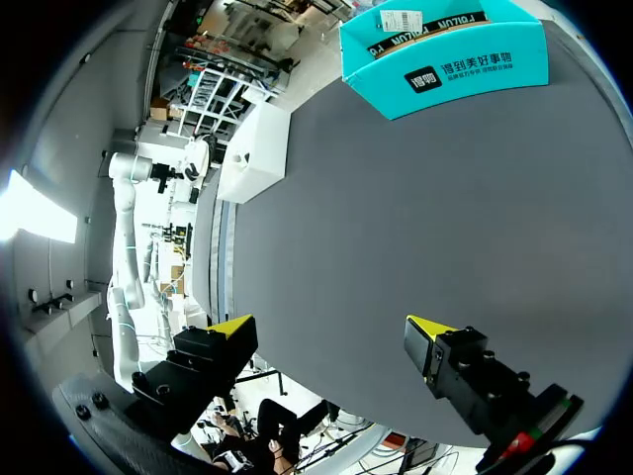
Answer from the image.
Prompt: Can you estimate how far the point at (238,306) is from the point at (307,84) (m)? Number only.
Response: 2.779

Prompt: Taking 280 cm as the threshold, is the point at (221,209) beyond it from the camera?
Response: no

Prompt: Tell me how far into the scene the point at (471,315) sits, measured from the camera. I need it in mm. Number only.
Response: 262

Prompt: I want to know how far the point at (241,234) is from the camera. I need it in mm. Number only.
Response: 920

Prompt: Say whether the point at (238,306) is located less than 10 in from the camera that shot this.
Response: no

